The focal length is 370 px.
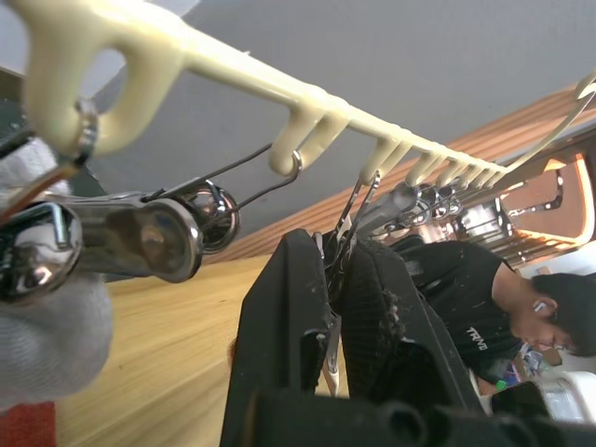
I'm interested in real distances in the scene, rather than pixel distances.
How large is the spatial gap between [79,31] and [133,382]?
306mm

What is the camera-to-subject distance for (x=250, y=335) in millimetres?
62

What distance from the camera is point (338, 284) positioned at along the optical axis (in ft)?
0.29

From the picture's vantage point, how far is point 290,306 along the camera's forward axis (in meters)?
0.06

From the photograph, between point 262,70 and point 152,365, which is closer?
point 262,70

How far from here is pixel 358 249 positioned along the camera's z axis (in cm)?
8.6

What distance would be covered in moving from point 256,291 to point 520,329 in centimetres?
106.0

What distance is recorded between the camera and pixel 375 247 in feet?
0.28

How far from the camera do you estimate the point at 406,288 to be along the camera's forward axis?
71mm

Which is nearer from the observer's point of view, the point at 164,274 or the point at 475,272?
the point at 164,274

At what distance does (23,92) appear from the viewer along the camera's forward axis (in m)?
0.06

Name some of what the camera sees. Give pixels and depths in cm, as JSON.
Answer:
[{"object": "person", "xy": [494, 299], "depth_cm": 96.9}]

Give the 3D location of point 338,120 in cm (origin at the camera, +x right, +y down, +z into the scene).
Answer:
(0.9, -2.3, 8.0)

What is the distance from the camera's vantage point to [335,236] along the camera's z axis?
0.310 feet

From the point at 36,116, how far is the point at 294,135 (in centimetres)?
4.5

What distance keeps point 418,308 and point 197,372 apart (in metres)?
0.33

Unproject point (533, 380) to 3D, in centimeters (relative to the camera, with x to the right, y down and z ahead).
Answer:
(13.7, 9.0, 20.9)

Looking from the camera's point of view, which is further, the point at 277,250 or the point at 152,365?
the point at 152,365
